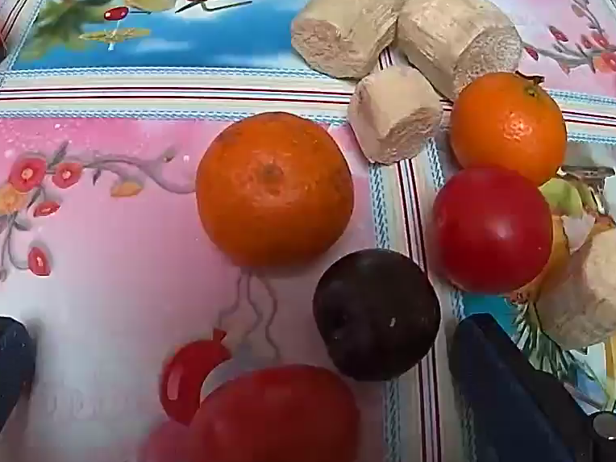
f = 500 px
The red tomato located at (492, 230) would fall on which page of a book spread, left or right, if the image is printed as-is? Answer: right
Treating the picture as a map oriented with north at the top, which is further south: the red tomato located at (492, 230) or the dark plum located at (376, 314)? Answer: the dark plum
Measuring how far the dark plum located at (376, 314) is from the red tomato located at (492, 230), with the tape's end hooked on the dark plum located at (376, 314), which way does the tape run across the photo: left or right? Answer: right
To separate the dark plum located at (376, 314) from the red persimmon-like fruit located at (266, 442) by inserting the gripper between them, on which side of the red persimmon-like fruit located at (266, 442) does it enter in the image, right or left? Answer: right
